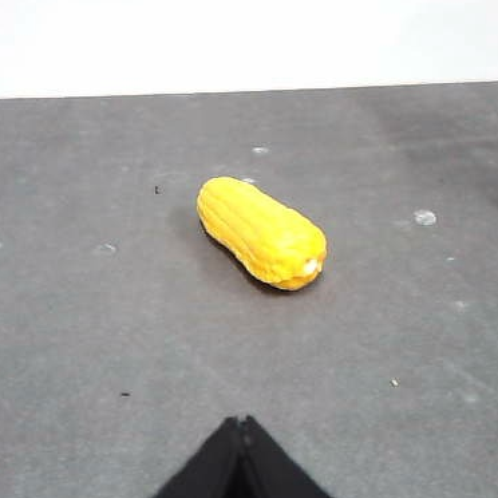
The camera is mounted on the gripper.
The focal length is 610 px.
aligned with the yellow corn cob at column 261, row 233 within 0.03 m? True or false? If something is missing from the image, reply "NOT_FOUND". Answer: true
